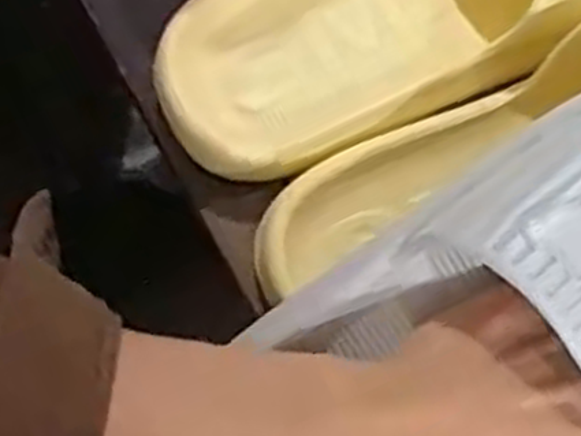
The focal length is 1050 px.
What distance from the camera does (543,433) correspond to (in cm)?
32.0

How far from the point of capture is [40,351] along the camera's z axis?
0.319 m

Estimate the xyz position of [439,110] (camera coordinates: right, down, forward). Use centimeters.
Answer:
(5.8, -4.2, 40.5)

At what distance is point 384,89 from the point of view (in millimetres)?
401

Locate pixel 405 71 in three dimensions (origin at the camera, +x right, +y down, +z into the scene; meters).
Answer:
(0.045, -0.057, 0.405)

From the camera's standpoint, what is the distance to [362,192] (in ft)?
1.312

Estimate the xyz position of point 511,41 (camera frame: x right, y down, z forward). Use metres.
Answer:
(0.084, -0.067, 0.393)

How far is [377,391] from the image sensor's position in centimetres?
32.4

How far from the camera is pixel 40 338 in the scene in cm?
32.0

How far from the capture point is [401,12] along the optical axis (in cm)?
41.6

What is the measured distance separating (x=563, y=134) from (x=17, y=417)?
19.2 centimetres

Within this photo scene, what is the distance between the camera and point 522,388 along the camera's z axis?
12.85 inches

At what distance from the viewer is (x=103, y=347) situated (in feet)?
1.057
